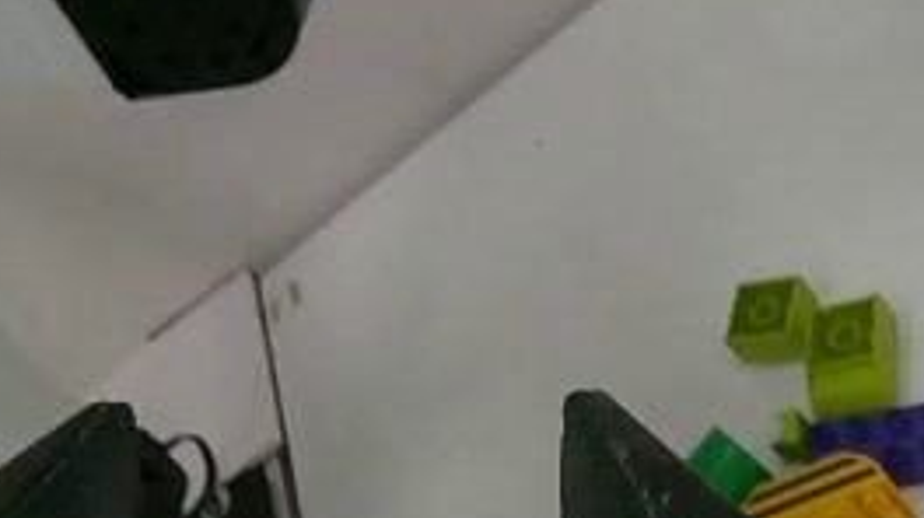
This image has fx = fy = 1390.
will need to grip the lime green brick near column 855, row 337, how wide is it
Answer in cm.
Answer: Close to 3.4 cm.
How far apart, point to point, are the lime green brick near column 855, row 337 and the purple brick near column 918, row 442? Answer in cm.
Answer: Looks like 5.4 cm.
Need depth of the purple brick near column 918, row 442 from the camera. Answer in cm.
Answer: Around 52.7 cm.
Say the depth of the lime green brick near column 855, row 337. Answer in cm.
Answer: I'd say 56.4 cm.
